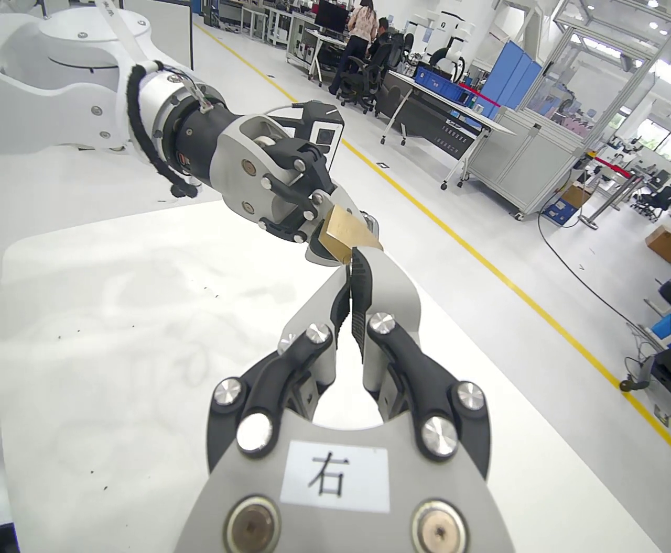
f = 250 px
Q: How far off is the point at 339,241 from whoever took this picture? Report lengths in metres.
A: Approximately 0.174 m
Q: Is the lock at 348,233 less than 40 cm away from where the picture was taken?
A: Yes
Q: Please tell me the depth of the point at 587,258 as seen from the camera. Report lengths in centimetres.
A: Approximately 258.5 cm
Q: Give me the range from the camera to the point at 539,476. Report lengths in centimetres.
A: Approximately 30.9 cm
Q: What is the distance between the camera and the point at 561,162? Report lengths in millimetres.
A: Approximately 2352 mm
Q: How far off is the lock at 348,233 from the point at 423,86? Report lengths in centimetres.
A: Approximately 331.8 cm
